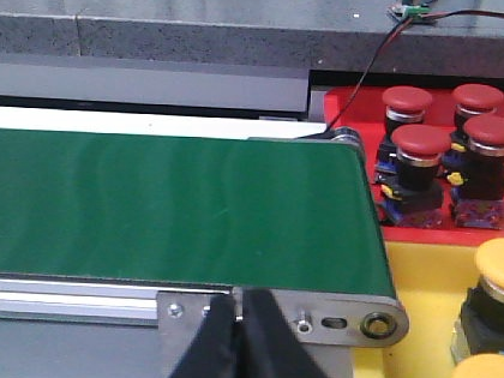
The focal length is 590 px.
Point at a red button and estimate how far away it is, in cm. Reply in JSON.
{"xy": [406, 100], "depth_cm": 43.8}
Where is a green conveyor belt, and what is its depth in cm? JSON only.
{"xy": [252, 214], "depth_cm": 32.1}
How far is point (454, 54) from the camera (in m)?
0.53
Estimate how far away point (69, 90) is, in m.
0.60
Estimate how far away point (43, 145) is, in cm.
38.4
